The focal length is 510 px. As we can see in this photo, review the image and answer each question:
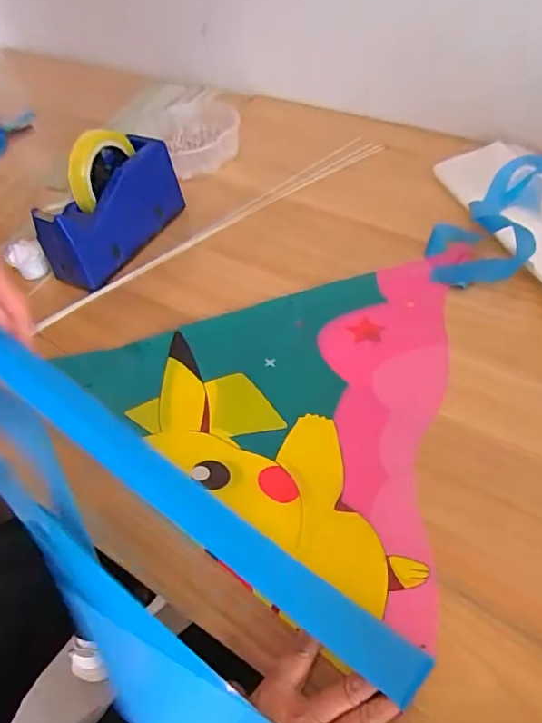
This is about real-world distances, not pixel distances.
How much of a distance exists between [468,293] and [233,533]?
1.305 feet

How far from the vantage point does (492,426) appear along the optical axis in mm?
478

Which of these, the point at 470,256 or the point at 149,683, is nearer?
the point at 149,683

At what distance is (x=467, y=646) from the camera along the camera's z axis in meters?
0.340

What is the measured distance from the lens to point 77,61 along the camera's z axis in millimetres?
1337

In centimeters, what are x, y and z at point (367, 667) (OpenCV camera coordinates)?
(6.6, 20.9, 31.9)

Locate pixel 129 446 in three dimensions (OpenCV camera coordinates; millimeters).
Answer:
(-113, 71, 413)

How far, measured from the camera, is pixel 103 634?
29.9 cm

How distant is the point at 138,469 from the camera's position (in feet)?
1.298

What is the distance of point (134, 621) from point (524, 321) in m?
0.488

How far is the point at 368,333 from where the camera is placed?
1.891ft

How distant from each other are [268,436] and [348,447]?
78 mm

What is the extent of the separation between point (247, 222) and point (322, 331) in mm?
251

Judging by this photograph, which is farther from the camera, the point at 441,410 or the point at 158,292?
the point at 158,292

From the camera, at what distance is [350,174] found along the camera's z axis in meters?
0.817

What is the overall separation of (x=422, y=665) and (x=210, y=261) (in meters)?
0.544

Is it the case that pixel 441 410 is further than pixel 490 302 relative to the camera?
No

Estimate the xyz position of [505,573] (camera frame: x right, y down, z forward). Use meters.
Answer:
(0.188, 0.170, 0.380)

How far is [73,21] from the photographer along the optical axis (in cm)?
135.1

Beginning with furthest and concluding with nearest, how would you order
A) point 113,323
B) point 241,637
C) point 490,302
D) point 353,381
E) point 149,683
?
point 113,323 → point 490,302 → point 353,381 → point 241,637 → point 149,683

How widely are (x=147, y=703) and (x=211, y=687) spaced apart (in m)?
0.038

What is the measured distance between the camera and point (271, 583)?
0.342 meters

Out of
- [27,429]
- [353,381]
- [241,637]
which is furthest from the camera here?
[353,381]
